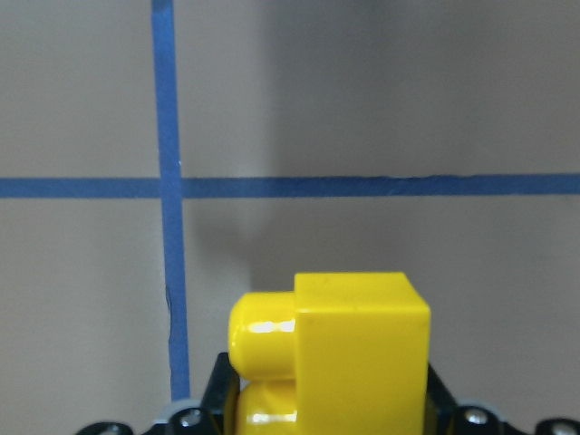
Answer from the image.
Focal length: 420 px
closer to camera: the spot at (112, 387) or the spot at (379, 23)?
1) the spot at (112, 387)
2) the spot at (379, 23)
2
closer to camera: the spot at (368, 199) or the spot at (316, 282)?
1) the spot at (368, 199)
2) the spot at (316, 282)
2
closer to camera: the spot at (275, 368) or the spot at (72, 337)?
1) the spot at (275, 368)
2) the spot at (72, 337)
1
